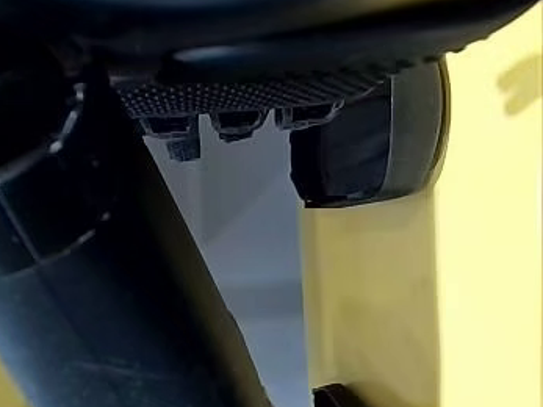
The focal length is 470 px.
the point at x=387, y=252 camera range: 0.451 m
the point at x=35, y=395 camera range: 0.056 m
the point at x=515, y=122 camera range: 0.303 m
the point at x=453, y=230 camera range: 0.361 m
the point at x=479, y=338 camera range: 0.339 m
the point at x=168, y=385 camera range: 0.060 m
